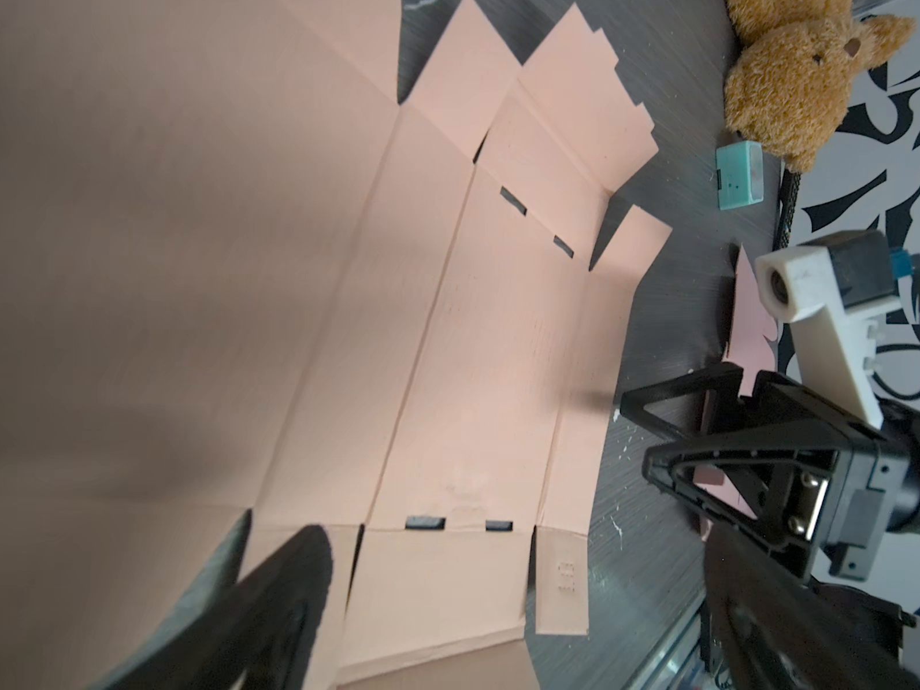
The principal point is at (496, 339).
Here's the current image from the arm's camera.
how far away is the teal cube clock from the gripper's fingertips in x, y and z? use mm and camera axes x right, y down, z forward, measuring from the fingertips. (231, -209, 303)
